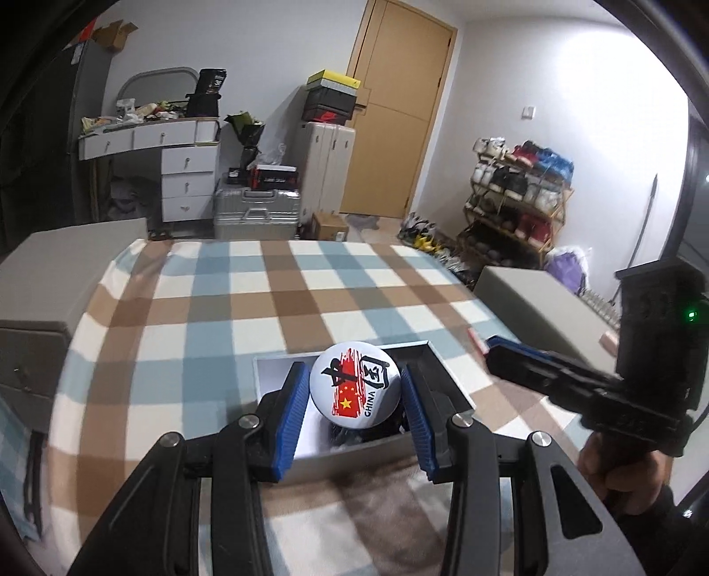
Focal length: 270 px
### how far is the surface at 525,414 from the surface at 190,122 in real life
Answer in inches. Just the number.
69.6

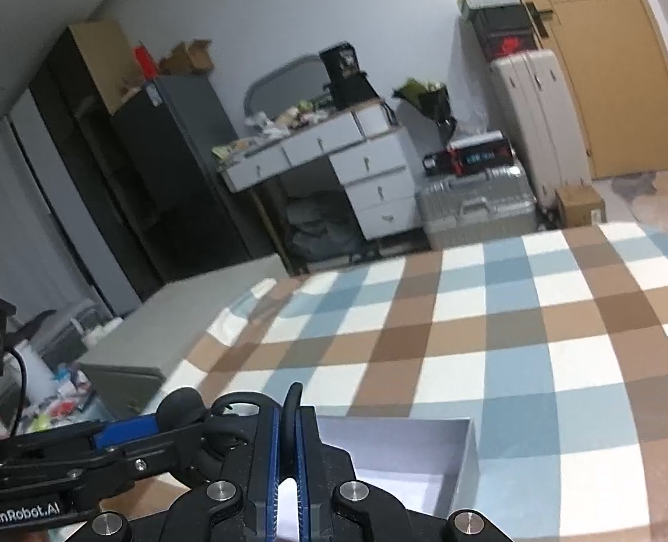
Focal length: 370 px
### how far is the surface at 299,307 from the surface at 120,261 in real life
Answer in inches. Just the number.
103.3

